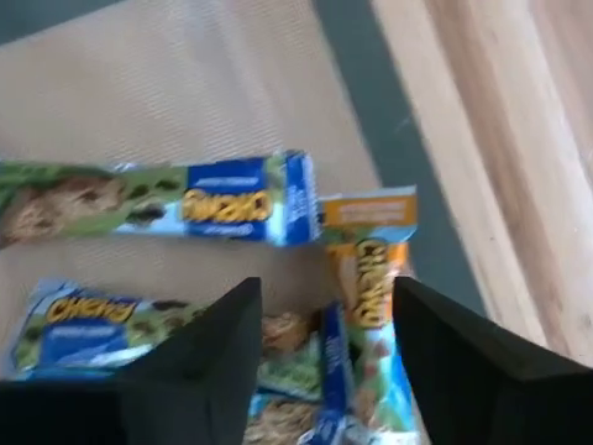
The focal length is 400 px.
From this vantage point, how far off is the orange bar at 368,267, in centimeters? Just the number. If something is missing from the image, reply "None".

15.0

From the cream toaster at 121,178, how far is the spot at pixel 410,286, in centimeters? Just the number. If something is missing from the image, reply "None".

None

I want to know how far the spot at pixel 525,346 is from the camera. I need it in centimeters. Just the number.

6.7

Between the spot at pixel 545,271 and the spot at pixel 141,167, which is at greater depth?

spot at pixel 545,271

